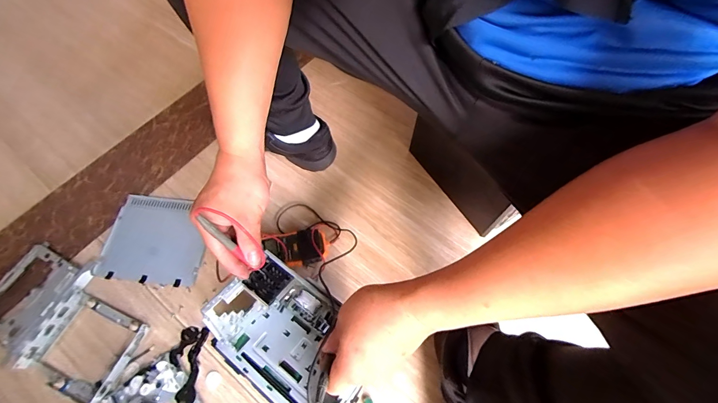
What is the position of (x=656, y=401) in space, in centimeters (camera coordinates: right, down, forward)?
(20.9, 14.1, 23.7)

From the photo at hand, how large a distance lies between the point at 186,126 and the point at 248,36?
50.8 cm

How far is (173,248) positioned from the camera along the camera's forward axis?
1.963 ft

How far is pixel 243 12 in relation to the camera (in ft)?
0.956

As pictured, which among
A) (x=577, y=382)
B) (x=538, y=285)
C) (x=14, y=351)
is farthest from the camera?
(x=14, y=351)

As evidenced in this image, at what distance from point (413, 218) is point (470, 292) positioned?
1.330 feet

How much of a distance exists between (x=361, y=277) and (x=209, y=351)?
26.6 cm

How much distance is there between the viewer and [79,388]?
0.502 meters

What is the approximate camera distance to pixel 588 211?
199mm

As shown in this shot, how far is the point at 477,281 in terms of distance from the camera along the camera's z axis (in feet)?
0.766

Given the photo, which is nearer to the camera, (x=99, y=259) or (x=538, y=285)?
(x=538, y=285)

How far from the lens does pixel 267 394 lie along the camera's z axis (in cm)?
46.2

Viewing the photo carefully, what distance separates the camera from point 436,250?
1.995 ft

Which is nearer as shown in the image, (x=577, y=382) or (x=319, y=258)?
(x=577, y=382)

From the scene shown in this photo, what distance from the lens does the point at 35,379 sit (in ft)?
1.668

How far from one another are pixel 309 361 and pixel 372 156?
40.4 centimetres

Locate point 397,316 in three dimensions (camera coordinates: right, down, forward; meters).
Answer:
(0.031, 0.091, 0.267)

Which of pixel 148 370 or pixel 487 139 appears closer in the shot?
pixel 487 139

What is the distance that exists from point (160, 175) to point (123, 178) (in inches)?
2.74

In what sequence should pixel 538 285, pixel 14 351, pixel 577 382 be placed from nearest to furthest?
pixel 538 285
pixel 577 382
pixel 14 351

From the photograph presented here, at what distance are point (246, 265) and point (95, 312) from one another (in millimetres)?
367

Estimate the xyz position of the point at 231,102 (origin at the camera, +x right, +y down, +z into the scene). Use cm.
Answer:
(-12.3, -9.5, 32.5)

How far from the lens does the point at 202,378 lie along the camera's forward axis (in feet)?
1.675
